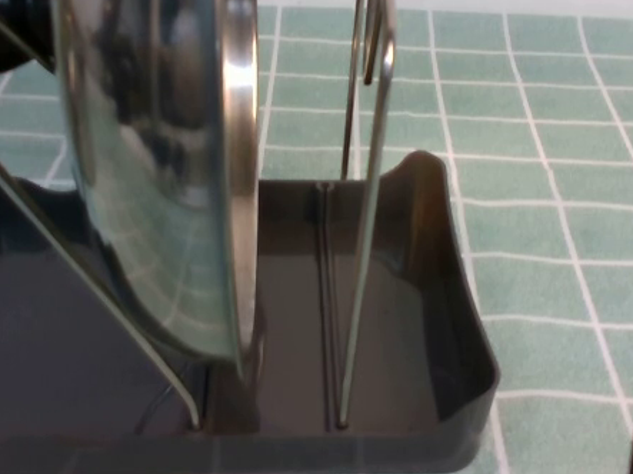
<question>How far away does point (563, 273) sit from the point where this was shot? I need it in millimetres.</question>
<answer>399</answer>
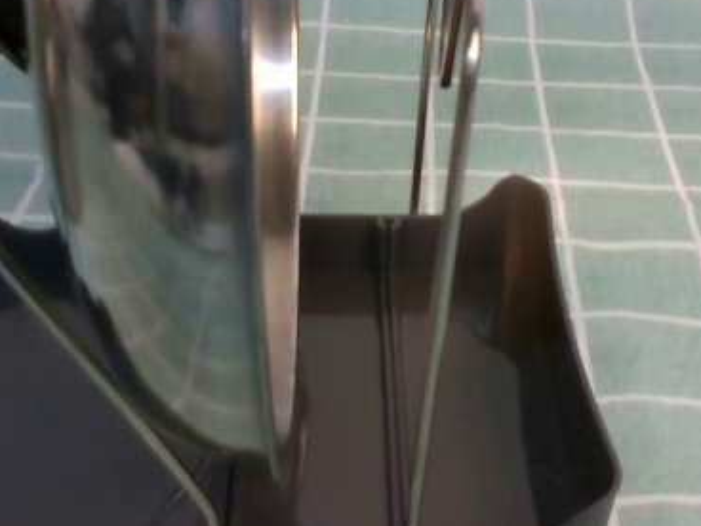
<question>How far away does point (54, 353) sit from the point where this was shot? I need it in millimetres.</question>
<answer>372</answer>
